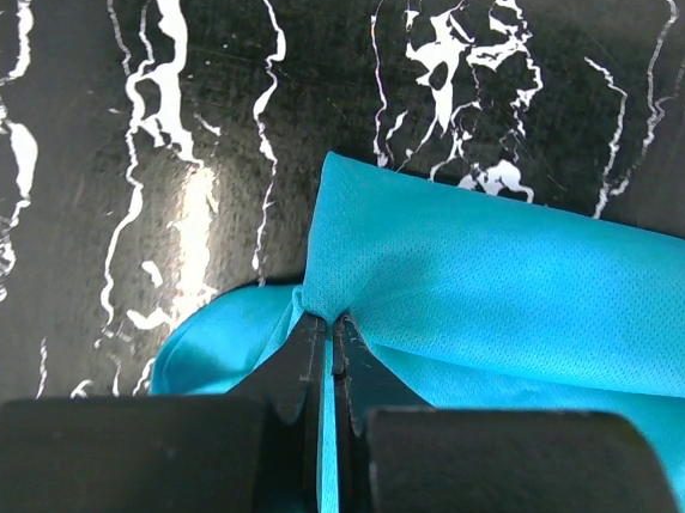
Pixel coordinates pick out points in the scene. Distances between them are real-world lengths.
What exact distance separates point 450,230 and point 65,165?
14.6 cm

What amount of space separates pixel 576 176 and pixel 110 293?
192 millimetres

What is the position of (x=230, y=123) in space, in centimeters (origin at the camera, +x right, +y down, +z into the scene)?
(-4.2, -4.9, 17.4)

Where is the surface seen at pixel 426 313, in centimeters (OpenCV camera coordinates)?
(2.9, 2.0, 15.9)

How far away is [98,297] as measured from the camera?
19.0 centimetres

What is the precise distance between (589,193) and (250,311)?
0.461ft

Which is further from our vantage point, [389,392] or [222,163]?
[222,163]

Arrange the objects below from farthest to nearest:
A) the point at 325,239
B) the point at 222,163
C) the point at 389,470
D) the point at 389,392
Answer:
the point at 222,163, the point at 325,239, the point at 389,392, the point at 389,470

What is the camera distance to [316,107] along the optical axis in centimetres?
17.3

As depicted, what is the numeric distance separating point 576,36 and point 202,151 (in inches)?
5.62

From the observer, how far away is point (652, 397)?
17.8 centimetres

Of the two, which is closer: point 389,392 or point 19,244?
point 389,392

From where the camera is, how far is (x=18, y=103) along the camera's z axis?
17.0 cm

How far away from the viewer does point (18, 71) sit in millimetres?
167

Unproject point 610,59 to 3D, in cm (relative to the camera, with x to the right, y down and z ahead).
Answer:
(9.8, -7.2, 17.1)

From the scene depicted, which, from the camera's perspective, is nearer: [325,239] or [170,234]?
[325,239]

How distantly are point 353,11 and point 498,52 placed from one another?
2.13 inches

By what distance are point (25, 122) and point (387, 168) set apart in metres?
0.14

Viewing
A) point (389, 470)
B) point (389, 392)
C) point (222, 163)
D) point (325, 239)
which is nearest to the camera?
point (389, 470)

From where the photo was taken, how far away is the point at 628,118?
17.6 cm

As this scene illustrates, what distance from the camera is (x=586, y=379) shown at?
164mm

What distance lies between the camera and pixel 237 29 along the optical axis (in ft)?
0.54

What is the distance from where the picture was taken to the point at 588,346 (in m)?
0.16
